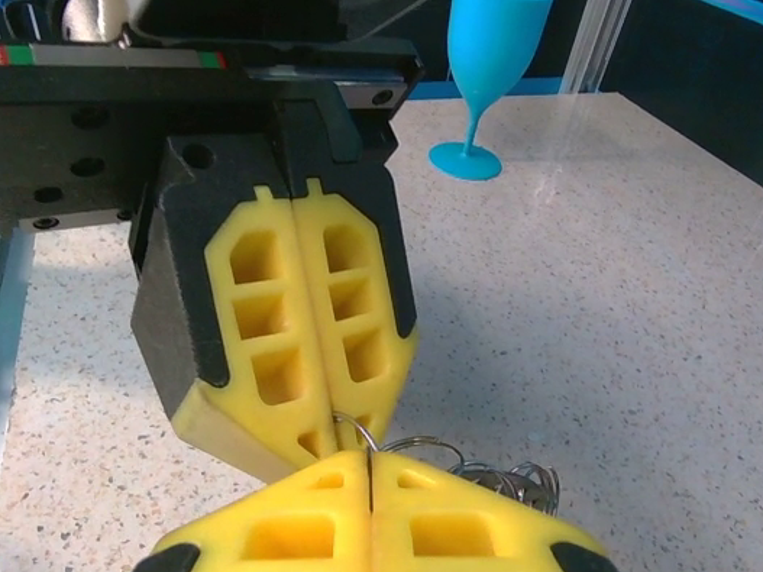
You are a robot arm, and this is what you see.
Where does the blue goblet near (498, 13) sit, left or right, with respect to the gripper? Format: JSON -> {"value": "right"}
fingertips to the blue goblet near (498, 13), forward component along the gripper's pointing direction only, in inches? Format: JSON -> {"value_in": 16.8}
